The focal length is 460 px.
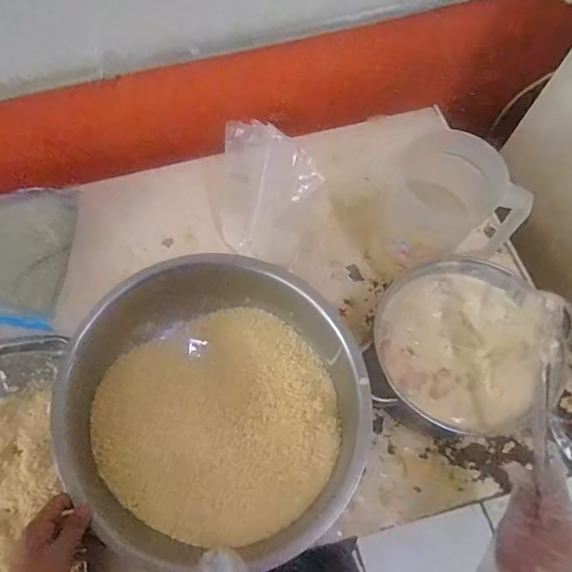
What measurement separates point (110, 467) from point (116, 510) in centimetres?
5.3

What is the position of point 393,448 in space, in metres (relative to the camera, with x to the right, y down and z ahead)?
(0.154, 0.236, 0.677)

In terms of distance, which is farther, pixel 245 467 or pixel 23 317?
pixel 23 317

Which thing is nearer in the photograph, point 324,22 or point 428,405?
point 428,405

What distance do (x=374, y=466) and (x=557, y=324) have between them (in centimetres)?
31.6

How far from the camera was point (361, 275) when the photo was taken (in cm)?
78.6

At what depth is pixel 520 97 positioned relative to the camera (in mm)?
978

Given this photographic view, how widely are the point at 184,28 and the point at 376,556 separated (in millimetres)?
1433

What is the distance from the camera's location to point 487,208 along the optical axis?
24.54 inches

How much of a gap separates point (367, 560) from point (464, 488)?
0.89 metres

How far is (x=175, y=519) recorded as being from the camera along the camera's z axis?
0.56 metres

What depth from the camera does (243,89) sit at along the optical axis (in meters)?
0.90

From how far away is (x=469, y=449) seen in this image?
0.68 meters

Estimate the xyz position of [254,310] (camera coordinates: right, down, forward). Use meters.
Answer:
(-0.050, 0.038, 0.700)

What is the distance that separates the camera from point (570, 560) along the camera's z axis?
441 millimetres

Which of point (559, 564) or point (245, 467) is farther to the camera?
point (245, 467)

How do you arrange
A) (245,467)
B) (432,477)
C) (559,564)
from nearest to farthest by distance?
(559,564) < (245,467) < (432,477)

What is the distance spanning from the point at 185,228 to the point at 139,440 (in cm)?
37.2

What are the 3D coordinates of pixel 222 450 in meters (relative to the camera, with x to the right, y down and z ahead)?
(-0.087, 0.225, 0.619)

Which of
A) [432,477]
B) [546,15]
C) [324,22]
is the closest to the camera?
[432,477]

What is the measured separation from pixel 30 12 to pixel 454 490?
901 millimetres

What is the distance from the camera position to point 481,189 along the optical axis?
62.3cm

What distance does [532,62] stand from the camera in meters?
0.94
